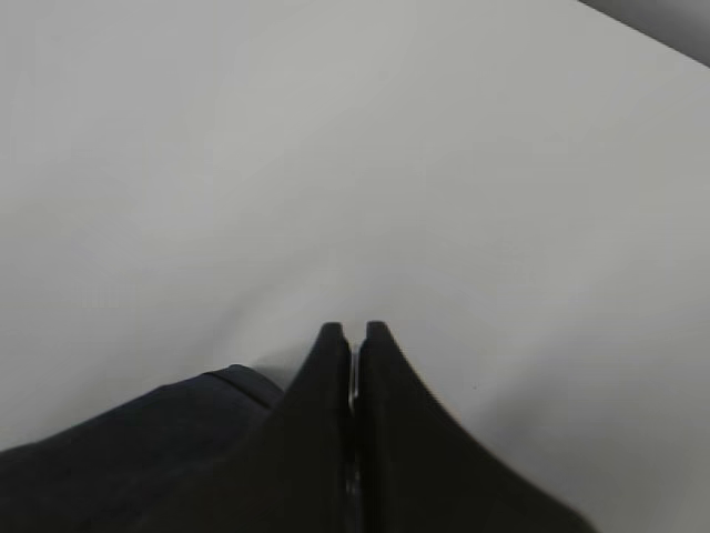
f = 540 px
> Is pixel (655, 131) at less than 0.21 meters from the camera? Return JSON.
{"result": false}
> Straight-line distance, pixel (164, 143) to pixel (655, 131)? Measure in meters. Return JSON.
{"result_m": 0.282}
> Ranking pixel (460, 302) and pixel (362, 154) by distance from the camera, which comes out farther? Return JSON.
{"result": "pixel (362, 154)"}
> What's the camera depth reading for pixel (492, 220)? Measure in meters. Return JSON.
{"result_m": 0.281}
